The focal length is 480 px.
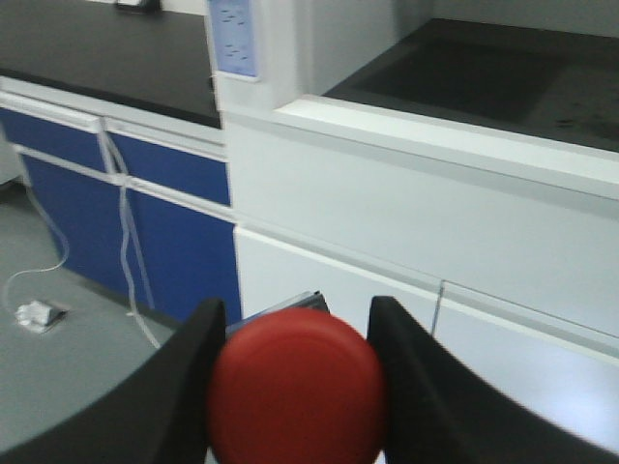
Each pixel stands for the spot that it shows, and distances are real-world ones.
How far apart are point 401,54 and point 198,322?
857mm

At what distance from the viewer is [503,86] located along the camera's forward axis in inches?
28.76

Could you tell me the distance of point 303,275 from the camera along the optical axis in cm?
81.5

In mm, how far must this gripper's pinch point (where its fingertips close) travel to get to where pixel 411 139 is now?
495

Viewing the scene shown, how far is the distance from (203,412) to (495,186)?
539mm

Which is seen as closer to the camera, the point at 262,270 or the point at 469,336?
the point at 469,336

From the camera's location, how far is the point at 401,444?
0.300 feet

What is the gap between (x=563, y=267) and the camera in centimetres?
57.5

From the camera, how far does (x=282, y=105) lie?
0.66m

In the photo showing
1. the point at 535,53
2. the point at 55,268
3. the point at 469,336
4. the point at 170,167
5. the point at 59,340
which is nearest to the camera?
the point at 469,336

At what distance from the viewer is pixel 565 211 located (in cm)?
54.0

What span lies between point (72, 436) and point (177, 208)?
41.32 inches

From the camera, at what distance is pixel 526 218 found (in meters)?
0.57

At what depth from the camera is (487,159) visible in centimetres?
54.8

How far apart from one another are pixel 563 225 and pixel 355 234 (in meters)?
0.27

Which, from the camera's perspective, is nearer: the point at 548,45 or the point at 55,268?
the point at 548,45

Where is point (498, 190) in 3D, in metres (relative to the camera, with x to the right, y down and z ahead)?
(0.235, -0.024, 0.566)

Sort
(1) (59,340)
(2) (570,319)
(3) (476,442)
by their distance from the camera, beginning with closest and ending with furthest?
1. (3) (476,442)
2. (2) (570,319)
3. (1) (59,340)

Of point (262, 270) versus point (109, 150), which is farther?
point (109, 150)

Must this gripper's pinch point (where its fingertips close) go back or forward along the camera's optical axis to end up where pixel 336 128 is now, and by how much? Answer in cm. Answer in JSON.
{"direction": "forward", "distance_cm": 50.4}

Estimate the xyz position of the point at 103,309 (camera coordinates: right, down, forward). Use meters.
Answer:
(-0.620, 0.313, 1.520)

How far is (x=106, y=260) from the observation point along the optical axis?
4.562 feet

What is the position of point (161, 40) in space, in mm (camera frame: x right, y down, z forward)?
(-358, -442, 1238)

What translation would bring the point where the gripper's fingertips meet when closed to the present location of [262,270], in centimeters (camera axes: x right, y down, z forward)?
(-6.7, 7.7, 74.1)

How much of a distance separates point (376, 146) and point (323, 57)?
0.614ft

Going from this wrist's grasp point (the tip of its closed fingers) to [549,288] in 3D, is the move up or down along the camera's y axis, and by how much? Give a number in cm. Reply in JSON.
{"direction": "down", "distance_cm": 6.7}

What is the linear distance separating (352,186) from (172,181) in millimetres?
512
